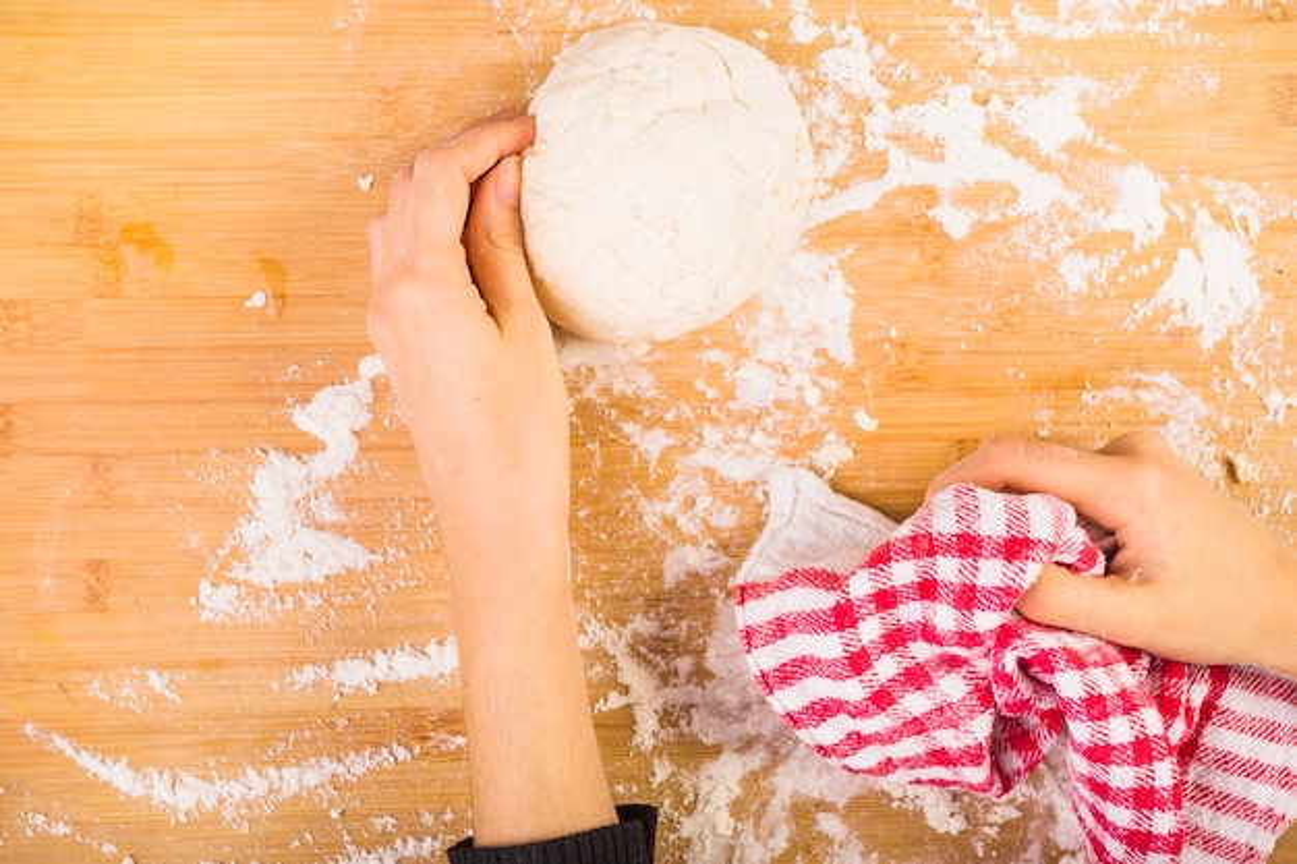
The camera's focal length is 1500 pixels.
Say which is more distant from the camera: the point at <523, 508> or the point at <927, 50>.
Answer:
The point at <927, 50>.
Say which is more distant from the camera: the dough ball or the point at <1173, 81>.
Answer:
The point at <1173, 81>.
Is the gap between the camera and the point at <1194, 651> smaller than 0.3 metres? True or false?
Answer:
False.
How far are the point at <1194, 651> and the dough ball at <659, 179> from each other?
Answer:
0.37 metres.
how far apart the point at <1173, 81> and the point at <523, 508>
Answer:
0.45 metres.
